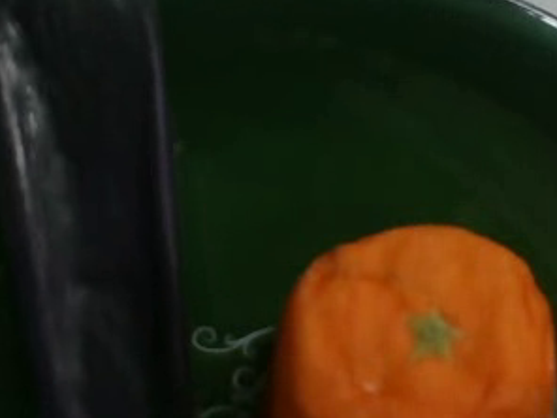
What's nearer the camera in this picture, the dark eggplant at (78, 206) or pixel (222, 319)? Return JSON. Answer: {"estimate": "dark eggplant at (78, 206)"}
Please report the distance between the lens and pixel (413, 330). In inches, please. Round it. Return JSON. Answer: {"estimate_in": 8}
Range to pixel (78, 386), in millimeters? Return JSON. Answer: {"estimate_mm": 208}
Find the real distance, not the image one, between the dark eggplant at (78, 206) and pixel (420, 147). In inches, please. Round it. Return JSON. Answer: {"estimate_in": 3}
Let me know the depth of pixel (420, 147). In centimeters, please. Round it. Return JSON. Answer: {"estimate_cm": 26}
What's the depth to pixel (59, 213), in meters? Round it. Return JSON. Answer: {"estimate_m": 0.21}
